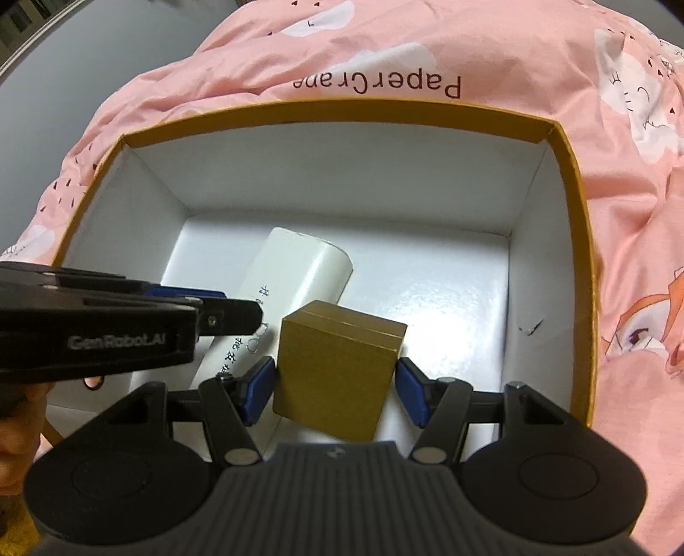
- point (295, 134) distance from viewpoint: 16.7 cm
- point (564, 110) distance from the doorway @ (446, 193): can't see any doorway
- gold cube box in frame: yep
